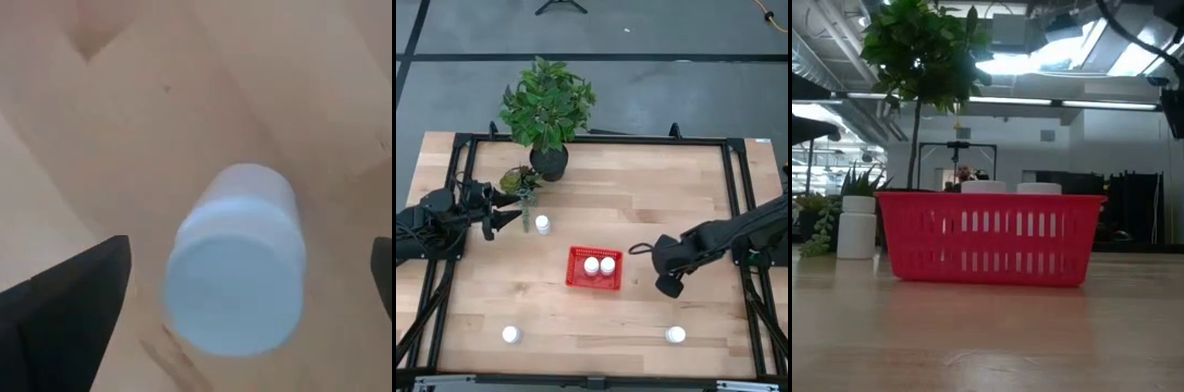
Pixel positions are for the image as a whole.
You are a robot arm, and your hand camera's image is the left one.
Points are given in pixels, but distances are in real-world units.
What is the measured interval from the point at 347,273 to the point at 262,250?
0.086 m

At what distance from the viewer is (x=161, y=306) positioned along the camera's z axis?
175 millimetres

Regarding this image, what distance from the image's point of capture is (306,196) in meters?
0.144

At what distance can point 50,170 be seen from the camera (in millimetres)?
167

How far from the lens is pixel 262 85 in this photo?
0.446 feet

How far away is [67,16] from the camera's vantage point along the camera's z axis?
14.6 cm

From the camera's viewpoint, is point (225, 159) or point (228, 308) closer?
point (228, 308)

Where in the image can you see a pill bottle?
[238,262]

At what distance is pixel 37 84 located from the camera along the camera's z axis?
0.516 ft

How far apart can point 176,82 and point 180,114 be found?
0.51 inches

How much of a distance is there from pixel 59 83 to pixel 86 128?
0.022m

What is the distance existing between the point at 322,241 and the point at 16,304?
0.390ft

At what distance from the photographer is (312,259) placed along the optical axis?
0.151 m

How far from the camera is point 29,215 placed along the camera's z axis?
177 millimetres

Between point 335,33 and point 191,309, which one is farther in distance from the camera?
point 335,33

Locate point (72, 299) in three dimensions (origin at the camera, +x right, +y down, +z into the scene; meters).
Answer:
(-0.026, 0.022, 0.076)

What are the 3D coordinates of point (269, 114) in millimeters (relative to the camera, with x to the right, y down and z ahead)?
(29, -32, 138)

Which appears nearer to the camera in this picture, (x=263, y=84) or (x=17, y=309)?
(x=17, y=309)
